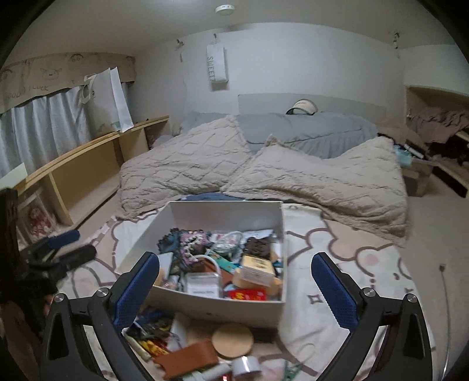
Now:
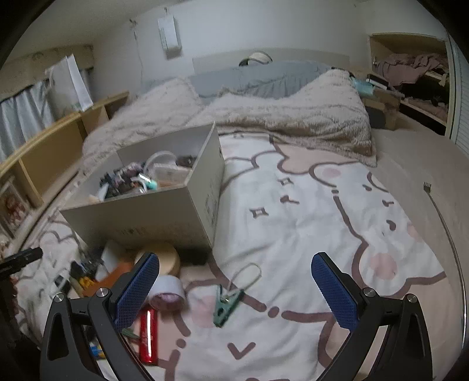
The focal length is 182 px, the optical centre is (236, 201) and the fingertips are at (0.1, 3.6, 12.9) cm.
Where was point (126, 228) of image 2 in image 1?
[204, 311]
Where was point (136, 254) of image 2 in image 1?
[212, 333]
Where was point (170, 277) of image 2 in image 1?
[250, 359]
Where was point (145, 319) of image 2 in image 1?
out of view
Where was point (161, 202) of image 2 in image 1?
[254, 306]
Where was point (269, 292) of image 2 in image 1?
[321, 364]
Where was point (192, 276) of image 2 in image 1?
[263, 351]
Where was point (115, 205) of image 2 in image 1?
[204, 299]
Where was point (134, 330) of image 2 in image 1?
out of view
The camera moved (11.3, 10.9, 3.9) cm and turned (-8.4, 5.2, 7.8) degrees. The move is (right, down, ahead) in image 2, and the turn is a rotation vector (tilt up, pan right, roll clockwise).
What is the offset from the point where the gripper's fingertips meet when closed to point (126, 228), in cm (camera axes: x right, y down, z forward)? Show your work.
Same point in image 1: (204, 311)
Lens distortion: too large to triangulate
Depth ≈ 23.7 cm
Right of the camera ≈ -16.6 cm
Down from the camera ≈ 4.0 cm
From the fingertips = (right, down, depth) - fingertips = (-16.6, 4.0, 23.7) - (0.1, 3.6, 12.9) = (-16.7, 0.4, 10.8) cm
Would the fingertips close on that exact spot? no
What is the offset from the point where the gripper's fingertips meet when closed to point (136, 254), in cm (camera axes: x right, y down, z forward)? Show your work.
Same point in image 1: (212, 333)
Lens distortion: too large to triangulate
Depth ≈ 25.5 cm
Right of the camera ≈ -16.3 cm
Down from the camera ≈ 8.6 cm
From the fingertips = (right, down, depth) - fingertips = (-16.3, 8.6, 25.5) - (0.1, 3.6, 12.9) = (-16.4, 5.0, 12.6) cm
Would the fingertips close on that exact spot? no
